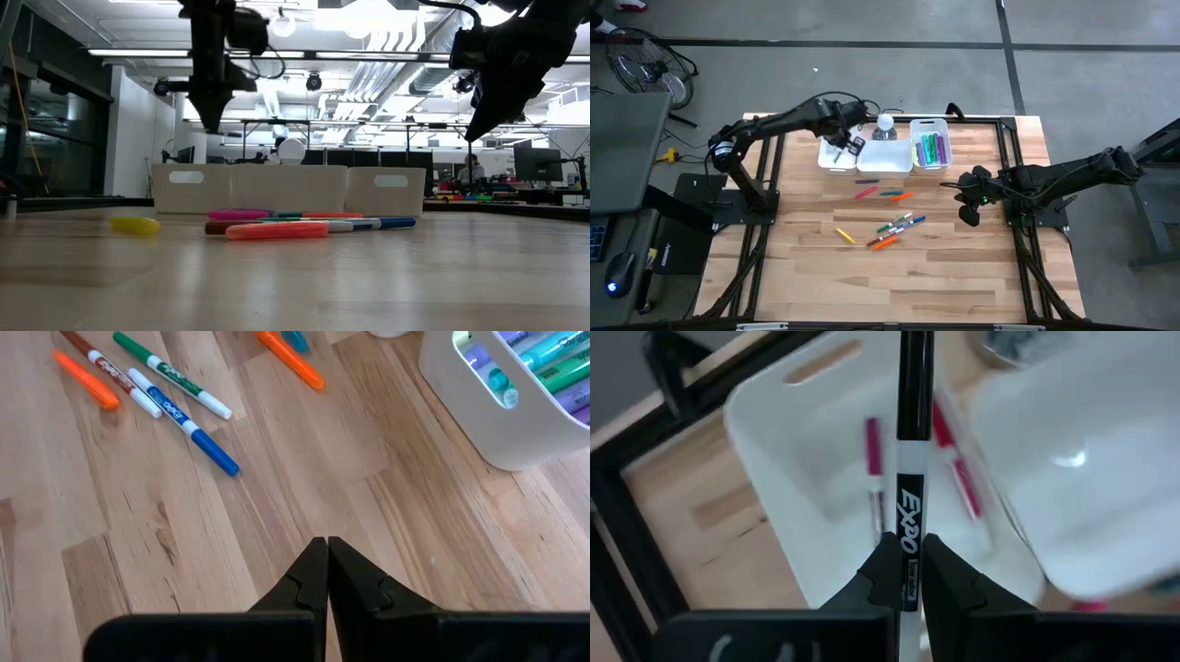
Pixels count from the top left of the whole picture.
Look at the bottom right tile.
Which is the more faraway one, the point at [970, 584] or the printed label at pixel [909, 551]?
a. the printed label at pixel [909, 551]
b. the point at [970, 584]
a. the printed label at pixel [909, 551]
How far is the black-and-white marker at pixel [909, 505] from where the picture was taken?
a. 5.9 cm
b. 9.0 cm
b. 9.0 cm
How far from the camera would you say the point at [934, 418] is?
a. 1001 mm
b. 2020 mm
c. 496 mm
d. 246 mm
d. 246 mm
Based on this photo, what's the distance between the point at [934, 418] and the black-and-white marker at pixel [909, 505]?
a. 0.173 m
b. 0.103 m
a. 0.173 m
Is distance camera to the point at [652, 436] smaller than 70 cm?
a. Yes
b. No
a. Yes
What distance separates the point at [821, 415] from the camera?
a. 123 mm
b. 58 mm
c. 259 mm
c. 259 mm
